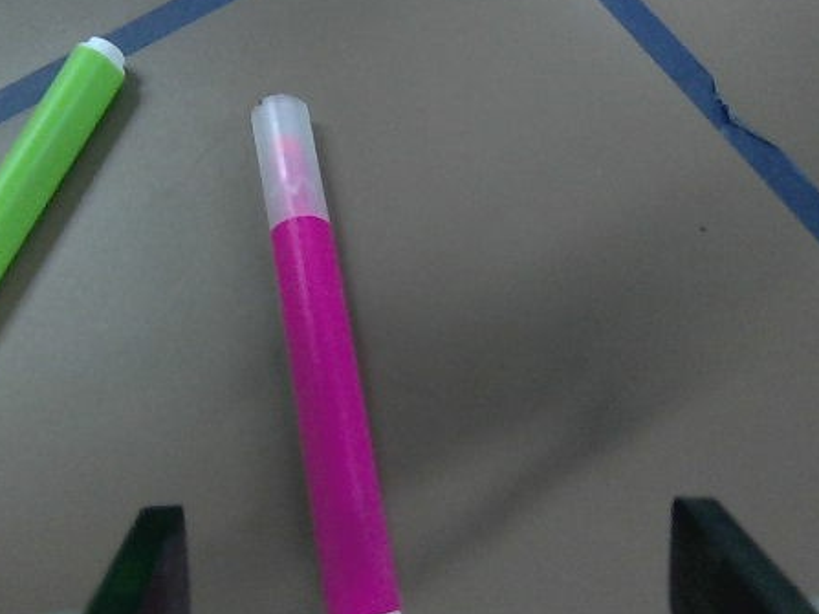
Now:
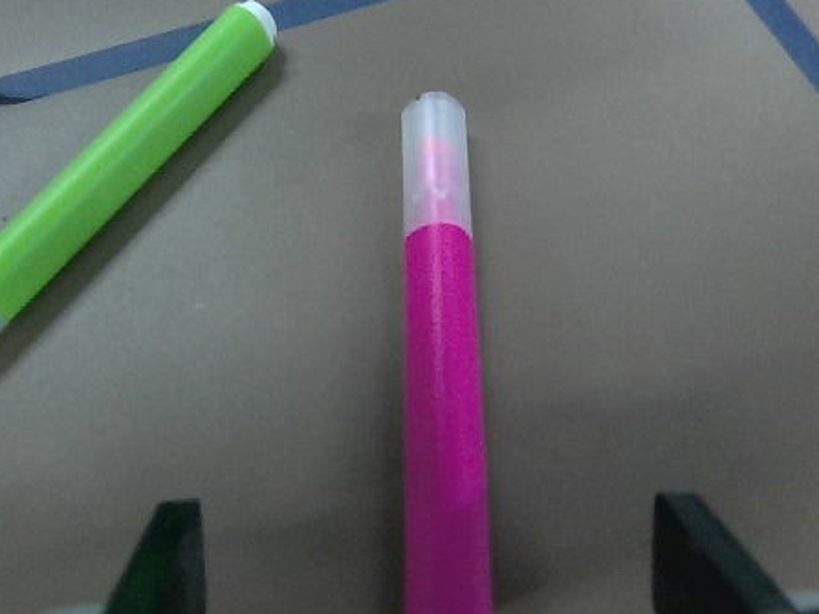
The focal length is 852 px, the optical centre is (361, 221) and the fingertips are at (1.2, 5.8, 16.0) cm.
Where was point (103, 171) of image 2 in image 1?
out of view
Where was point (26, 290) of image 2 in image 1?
out of view
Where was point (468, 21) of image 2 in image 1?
[298, 11]
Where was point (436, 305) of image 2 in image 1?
[305, 294]
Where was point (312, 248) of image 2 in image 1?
[193, 255]
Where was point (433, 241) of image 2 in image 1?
[293, 234]
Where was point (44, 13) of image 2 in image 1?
out of view
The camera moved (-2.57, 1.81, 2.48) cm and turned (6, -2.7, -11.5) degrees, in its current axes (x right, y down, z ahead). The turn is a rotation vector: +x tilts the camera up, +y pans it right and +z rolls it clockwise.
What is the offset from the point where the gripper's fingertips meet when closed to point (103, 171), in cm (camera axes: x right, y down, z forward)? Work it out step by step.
In image 1: out of view, so can't triangulate
Estimated depth ≈ 19.5 cm
Right of the camera = (x − centre x) × depth ÷ focal length = (103 − 361) × 19.5 ÷ 852 = -5.9 cm
Down from the camera = (y − centre y) × depth ÷ focal length = (171 − 221) × 19.5 ÷ 852 = -1.1 cm
From the fingertips = (right, down, depth) − fingertips = (-5.9, -1.1, 19.5) − (1.2, 5.8, 16.0) = (-7.1, -6.9, 3.5) cm
Between the fingers? no
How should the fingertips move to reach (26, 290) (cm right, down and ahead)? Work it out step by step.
In image 1: out of view, so can't triangulate
Estimated depth ≈ 18.6 cm
Right of the camera = (x − centre x) × depth ÷ focal length = (26 − 361) × 18.6 ÷ 852 = -7.3 cm
Down from the camera = (y − centre y) × depth ÷ focal length = (290 − 221) × 18.6 ÷ 852 = 1.5 cm
From the fingertips = (right, down, depth) − fingertips = (-7.3, 1.5, 18.6) − (1.2, 5.8, 16.0) = (-8.5, -4.3, 2.6) cm
Between the fingers? no
